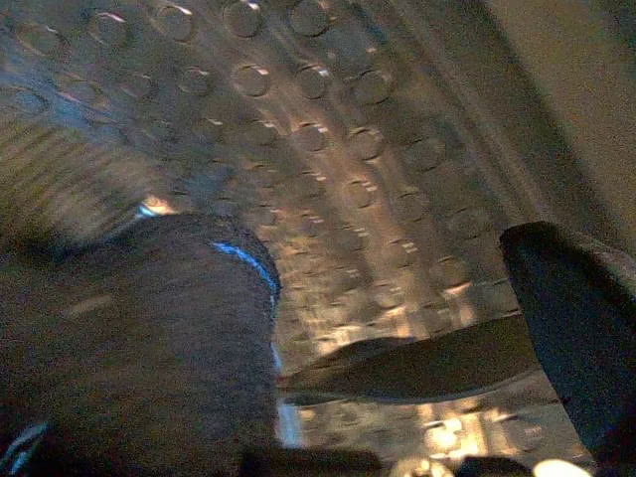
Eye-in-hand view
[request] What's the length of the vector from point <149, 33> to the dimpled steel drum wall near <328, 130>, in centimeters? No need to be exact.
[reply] 12
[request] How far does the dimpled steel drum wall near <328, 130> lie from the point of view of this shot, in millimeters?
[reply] 274
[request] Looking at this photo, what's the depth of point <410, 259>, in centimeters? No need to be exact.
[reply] 32
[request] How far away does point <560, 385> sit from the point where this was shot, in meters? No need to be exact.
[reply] 0.08
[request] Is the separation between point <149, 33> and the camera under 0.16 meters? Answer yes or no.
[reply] No.
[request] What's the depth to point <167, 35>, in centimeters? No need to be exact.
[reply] 24
